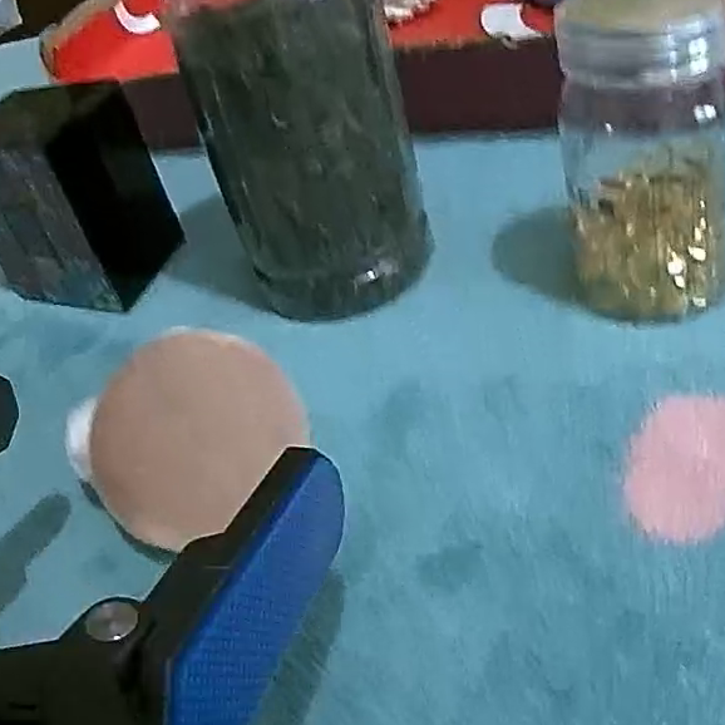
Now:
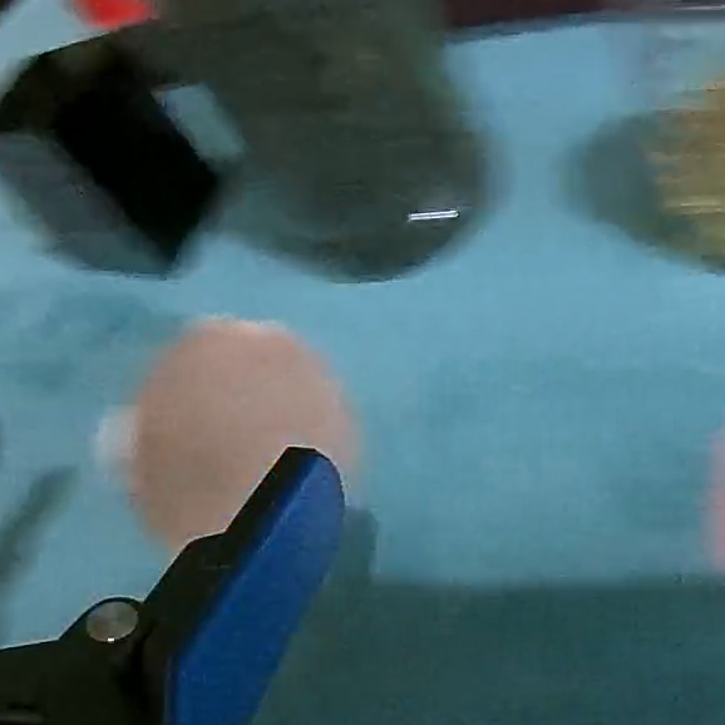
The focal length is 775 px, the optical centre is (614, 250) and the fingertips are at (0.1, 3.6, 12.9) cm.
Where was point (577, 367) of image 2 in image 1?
[508, 391]
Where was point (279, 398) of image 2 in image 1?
[254, 407]
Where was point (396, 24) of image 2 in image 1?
[385, 98]
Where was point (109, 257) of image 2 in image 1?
[61, 287]
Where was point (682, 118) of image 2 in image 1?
[604, 191]
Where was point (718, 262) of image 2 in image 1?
[620, 316]
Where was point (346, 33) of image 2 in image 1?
[344, 100]
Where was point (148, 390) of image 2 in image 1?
[115, 400]
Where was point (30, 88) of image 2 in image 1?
[11, 115]
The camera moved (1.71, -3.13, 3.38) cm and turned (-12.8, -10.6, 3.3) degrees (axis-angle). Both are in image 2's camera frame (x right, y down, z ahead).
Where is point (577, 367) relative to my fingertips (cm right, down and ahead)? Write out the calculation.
Same point in image 1: (508, 391)
Lens distortion: small
Without the rotation = (508, 391) rotated by (12.8, 10.6, -3.3) degrees = (656, 217)
Disparity in y = 217 - 367 = -150 px
Pixels from centre = 217 - 250 = -33 px
Depth = (focal length × move down - pixels from centre × move ahead) / disparity = (775 × (-3.13) - (-33) × 3.38) / (-150) = (-2425.75 - (-111.54)) / (-150) = -2314.21 / (-150) = 15.4 cm
Right of the camera = (x - centre x) × depth / focal length = (577 - 614) × 15.4 / 775 = -0.7 cm
Down from the camera = (y - centre y) × depth / focal length = (367 - 250) × 15.4 / 775 = 2.3 cm
From the fingertips = (right, down, depth) - fingertips = (-0.7, 2.3, 15.4) - (0.1, 3.6, 12.9) = (-0.8, -1.3, 2.5) cm
If I closed now, would that point be between the fingertips? no
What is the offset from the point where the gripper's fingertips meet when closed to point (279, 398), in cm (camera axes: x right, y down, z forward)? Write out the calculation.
Same point in image 1: (254, 407)
Lens distortion: significant, but it mostly cancels in the depth
Without the rotation = (254, 407) rotated by (12.8, 10.6, -3.3) degrees = (426, 242)
Disparity in y = 242 - 398 = -156 px
Pixels from centre = 242 - 250 = -8 px
Depth = (focal length × move down - pixels from centre × move ahead) / disparity = (775 × (-3.13) - (-8) × 3.38) / (-156) = (-2425.75 - (-27.04)) / (-156) = -2398.71 / (-156) = 15.4 cm
Right of the camera ≈ -7.2 cm
Down from the camera ≈ 3.2 cm
From the fingertips = (right, down, depth) - fingertips = (-7.2, 3.2, 15.4) - (0.1, 3.6, 12.9) = (-7.3, -0.4, 2.5) cm
If I closed now, would that point be between the fingertips? no
